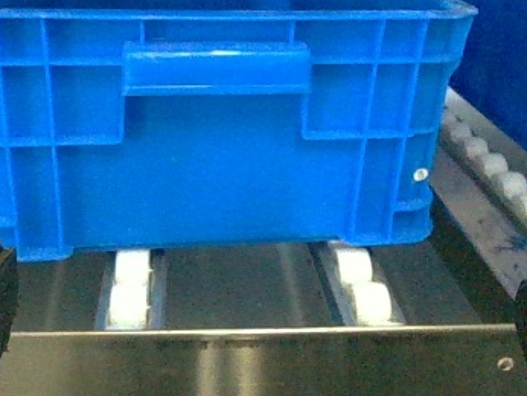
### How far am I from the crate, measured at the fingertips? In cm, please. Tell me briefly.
The distance separating the crate from the fingertips is 26.2 cm.

